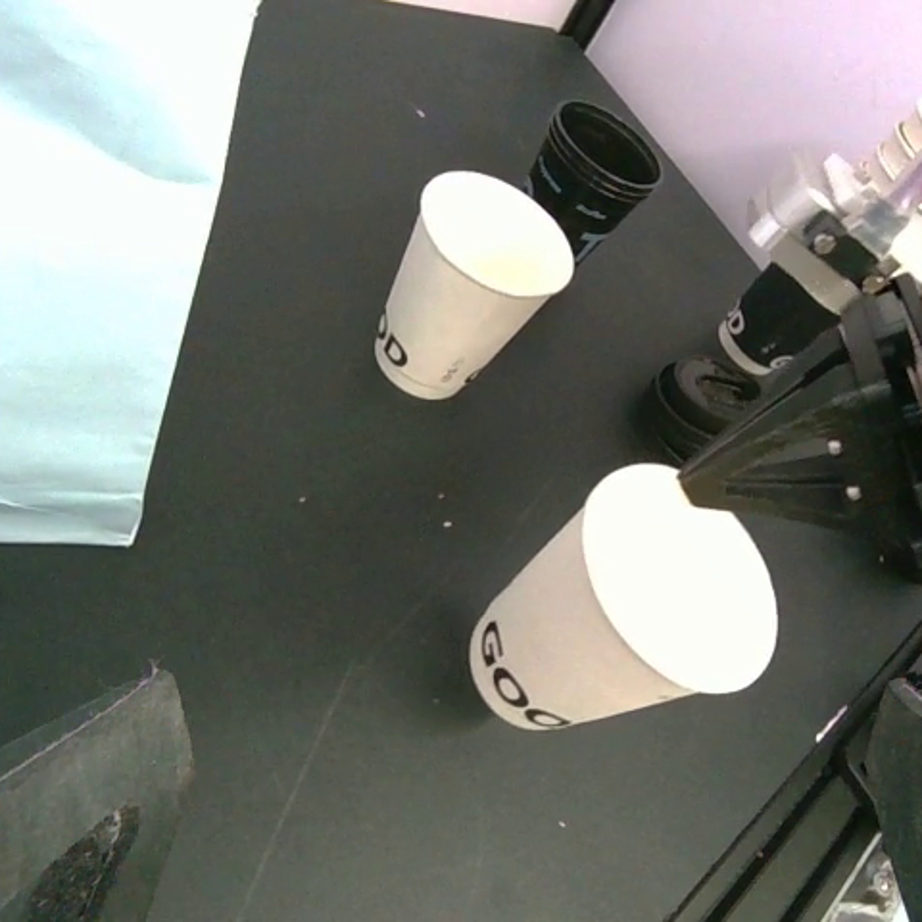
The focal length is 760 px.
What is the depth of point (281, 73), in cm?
55.6
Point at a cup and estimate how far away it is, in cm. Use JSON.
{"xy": [646, 604], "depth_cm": 25.1}
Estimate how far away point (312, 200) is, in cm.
49.9
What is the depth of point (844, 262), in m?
0.214
